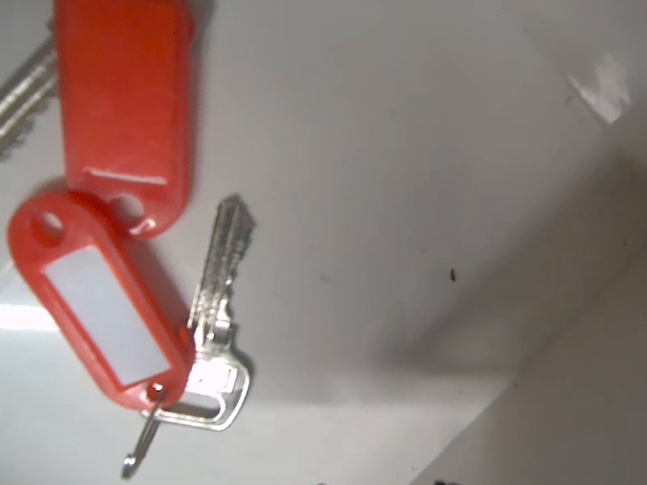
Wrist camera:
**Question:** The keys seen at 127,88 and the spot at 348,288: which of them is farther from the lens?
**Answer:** the spot at 348,288

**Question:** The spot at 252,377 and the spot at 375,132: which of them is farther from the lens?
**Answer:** the spot at 252,377

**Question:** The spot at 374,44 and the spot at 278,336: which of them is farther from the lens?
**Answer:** the spot at 278,336

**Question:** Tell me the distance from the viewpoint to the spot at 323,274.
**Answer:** ~126 mm

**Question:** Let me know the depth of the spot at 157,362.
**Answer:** ~117 mm

